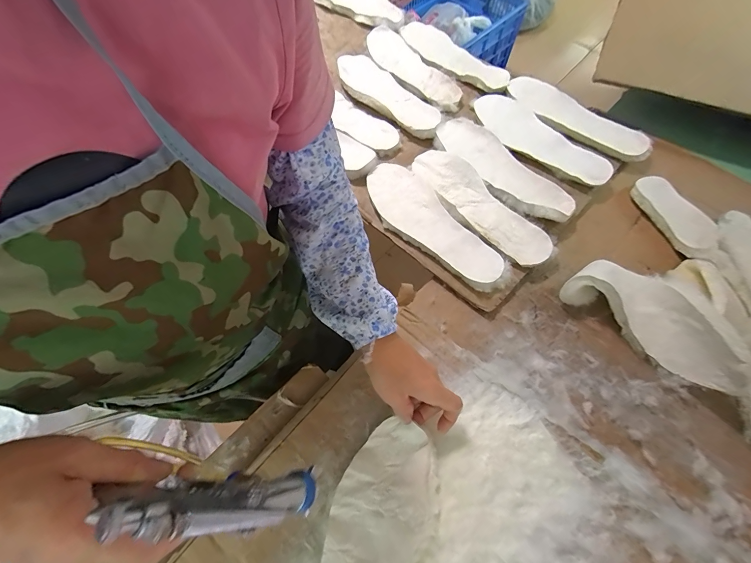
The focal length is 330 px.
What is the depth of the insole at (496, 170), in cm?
56.8
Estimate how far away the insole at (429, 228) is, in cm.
51.9
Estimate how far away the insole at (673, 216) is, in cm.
53.2
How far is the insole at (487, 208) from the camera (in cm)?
53.6
